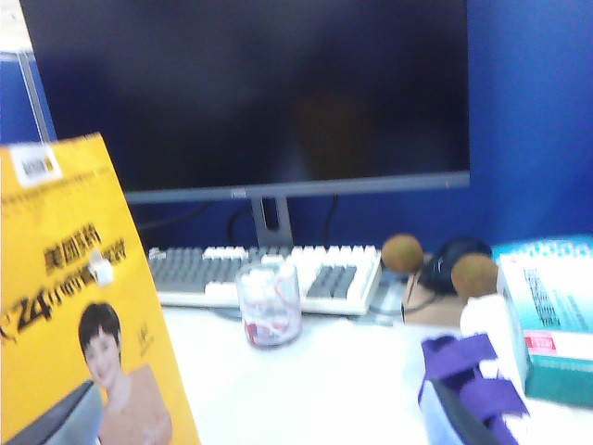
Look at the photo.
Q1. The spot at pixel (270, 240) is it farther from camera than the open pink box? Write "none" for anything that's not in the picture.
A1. none

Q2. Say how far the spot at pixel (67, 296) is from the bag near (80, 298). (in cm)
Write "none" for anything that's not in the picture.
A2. 1.0 centimetres

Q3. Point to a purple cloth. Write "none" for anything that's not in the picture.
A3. (467, 376)

